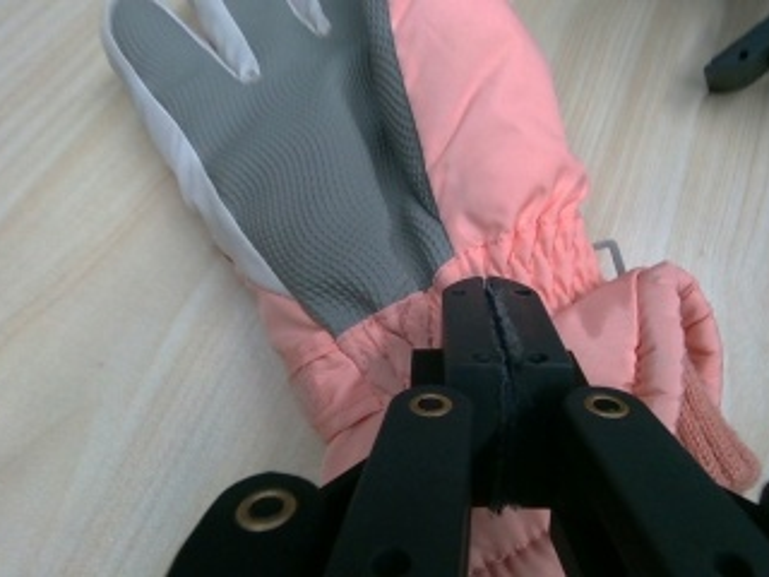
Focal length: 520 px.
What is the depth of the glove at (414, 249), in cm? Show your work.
True size: about 9.2 cm
Edges: (268, 324), (579, 166)
Apparent size = sqrt((579 - 268)^2 + (324 - 166)^2) = 349 px
Depth = focal length * true size / apparent size = 520 * 9.2 / 349 = 13.7 cm
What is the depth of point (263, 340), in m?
0.144
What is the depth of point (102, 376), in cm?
13.6
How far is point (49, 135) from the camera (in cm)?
16.1
